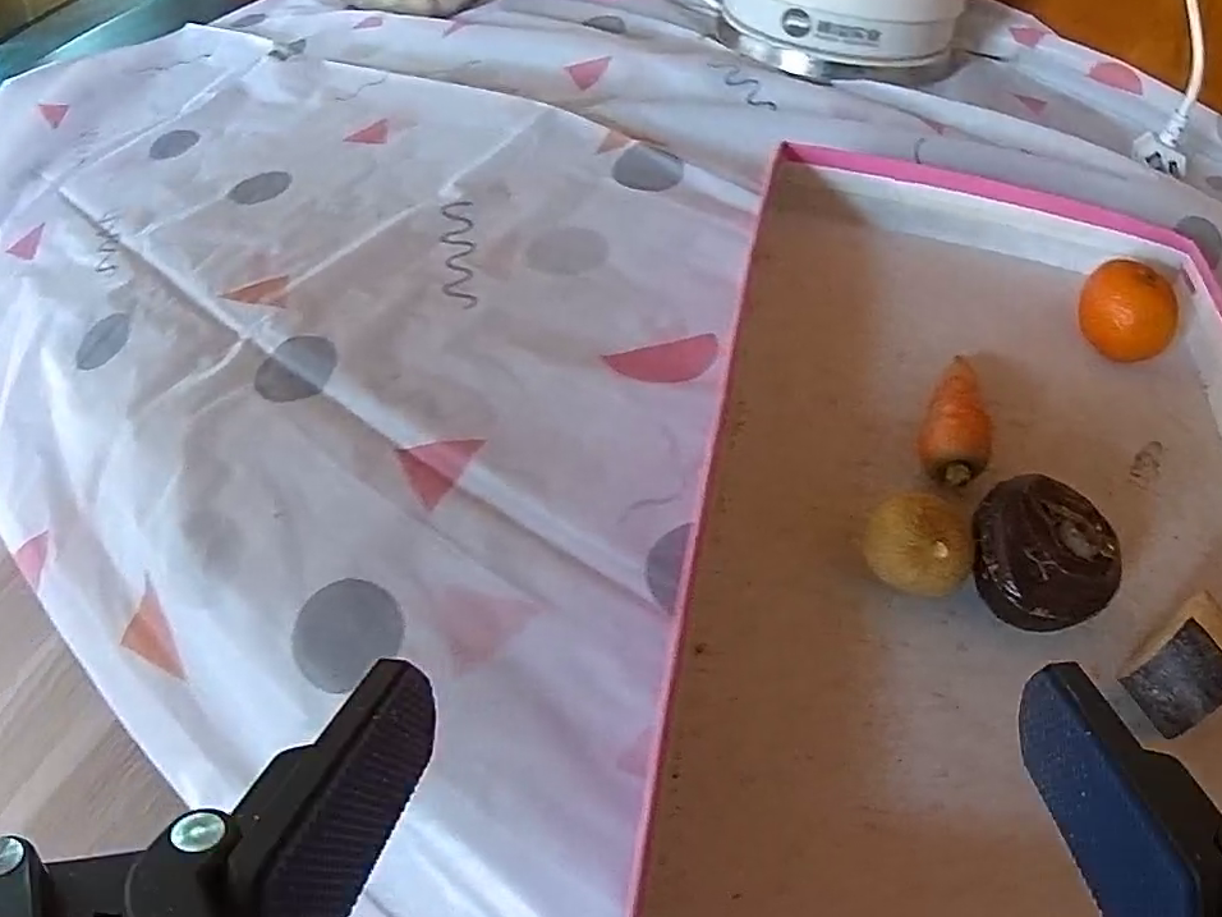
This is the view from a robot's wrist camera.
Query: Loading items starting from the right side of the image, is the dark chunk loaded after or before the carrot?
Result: Before.
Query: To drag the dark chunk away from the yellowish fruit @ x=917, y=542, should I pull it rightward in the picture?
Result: Yes.
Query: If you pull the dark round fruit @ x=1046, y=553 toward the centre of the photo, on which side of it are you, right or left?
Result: Left.
